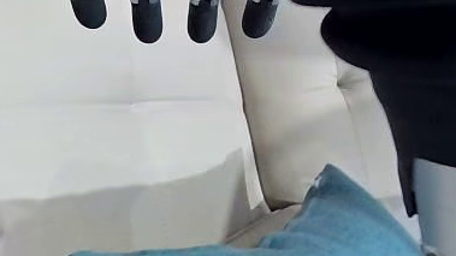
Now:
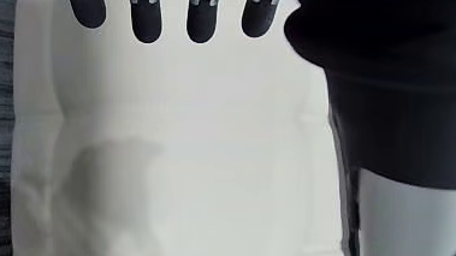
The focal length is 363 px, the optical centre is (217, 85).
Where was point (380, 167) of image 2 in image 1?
on the gripper
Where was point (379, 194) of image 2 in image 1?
on the gripper
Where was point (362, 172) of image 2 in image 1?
on the gripper
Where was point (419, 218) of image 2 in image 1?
on the gripper
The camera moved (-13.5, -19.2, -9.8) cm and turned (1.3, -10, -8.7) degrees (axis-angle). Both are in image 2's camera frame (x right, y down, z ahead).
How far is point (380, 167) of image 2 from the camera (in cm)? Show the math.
Match in image 1: it moves with the camera, so can't triangulate
Depth ≈ 7.5 cm
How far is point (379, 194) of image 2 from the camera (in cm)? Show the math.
Match in image 1: it moves with the camera, so can't triangulate
Depth ≈ 7.9 cm
